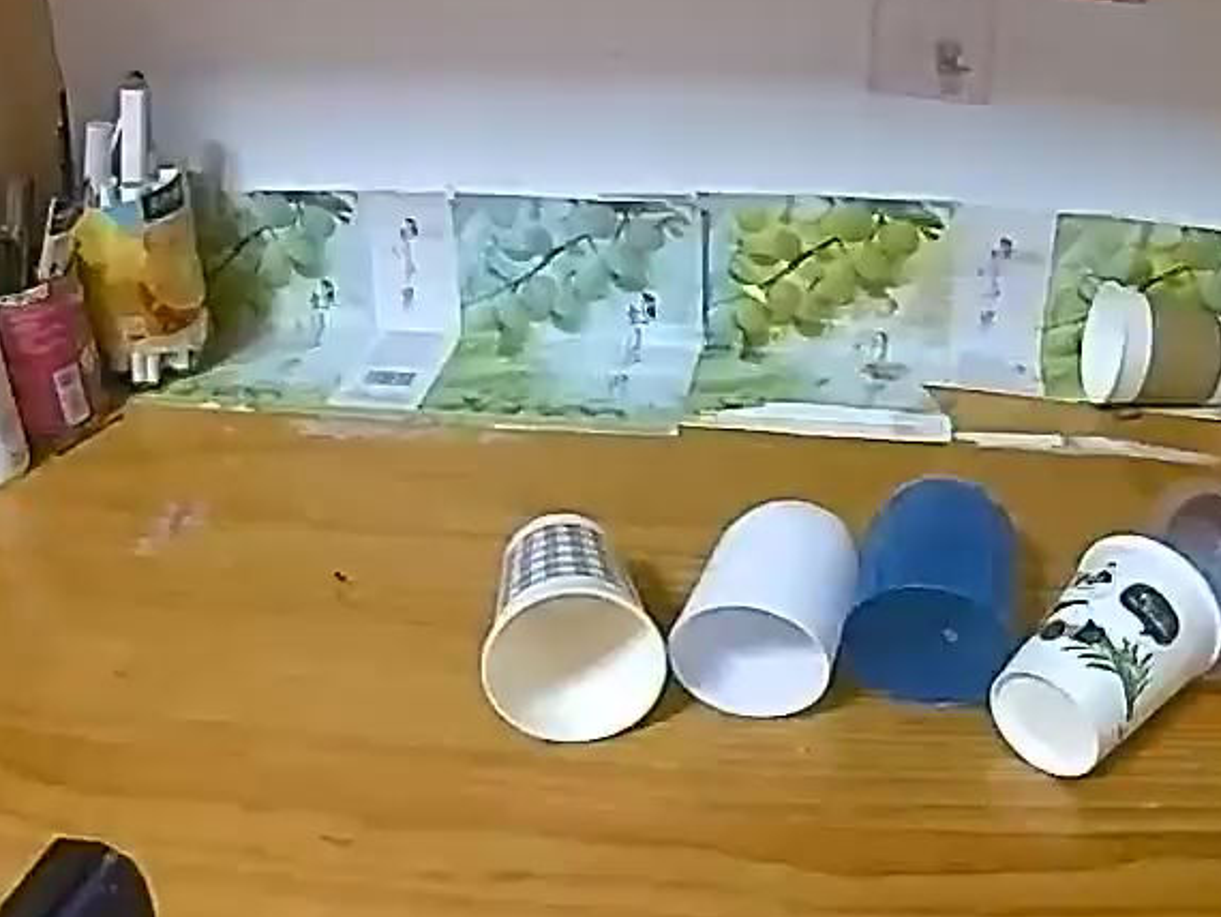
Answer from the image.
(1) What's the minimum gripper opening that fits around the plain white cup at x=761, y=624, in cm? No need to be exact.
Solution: The plain white cup at x=761, y=624 has a width of 6 cm.
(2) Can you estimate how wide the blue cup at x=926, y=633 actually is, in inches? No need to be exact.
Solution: The real width of the blue cup at x=926, y=633 is roughly 3 in.
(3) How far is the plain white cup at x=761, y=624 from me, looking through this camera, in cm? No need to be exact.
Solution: From where the picture was taken, the plain white cup at x=761, y=624 is about 53 cm away.
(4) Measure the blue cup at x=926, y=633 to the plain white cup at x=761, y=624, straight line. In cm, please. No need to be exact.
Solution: In the real scene, the blue cup at x=926, y=633 and the plain white cup at x=761, y=624 are separated by 7 cm, point to point.
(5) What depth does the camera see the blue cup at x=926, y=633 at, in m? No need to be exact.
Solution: In camera coordinates, the blue cup at x=926, y=633 has a depth of 0.53 m.
